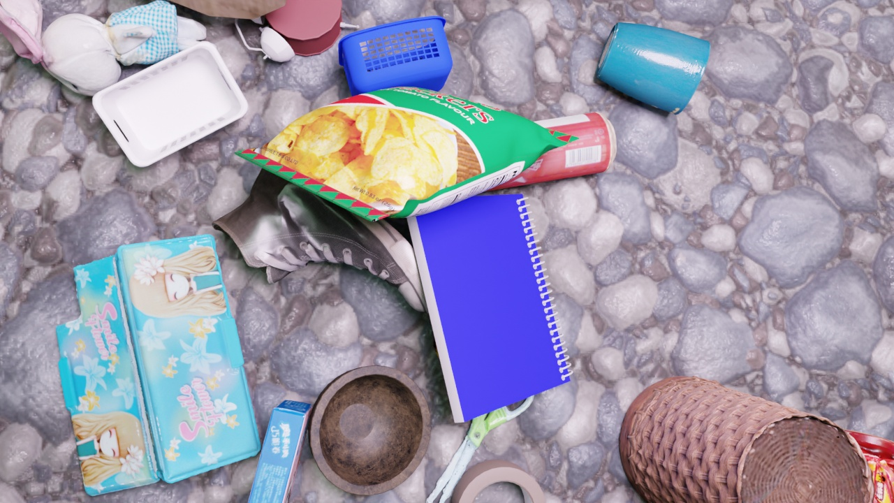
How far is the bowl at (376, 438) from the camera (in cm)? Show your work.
Edge pixels: (372, 365), (371, 495)
Physical size ≈ 12.9 cm
Size in pixels = √((372 − 371)² + (495 − 365)²) = 130 px
Focal length ≈ 640 px
Distance = focal length × physical size / size in pixels = 640 × 12.9 / 130 = 63.5 cm
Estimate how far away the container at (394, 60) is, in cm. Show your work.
Edge pixels: (338, 56), (451, 56)
Physical size ≈ 12.0 cm
Size in pixels = 451 − 338 = 113 px
Distance = focal length × physical size / size in pixels = 640 × 12.0 / 113 = 68.0 cm
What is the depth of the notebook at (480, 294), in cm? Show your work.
Edge pixels: (460, 201), (515, 403)
Physical size ≈ 21.2 cm
Size in pixels = √((515 − 460)² + (403 − 201)²) = 209 px
Distance = focal length × physical size / size in pixels = 640 × 21.2 / 209 = 64.9 cm
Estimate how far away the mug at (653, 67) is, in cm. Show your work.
Edge pixels: (604, 47), (700, 81)
Physical size ≈ 11.7 cm
Size in pixels = √((700 − 604)² + (81 − 47)²) = 102 px
Distance = focal length × physical size / size in pixels = 640 × 11.7 / 102 = 73.4 cm
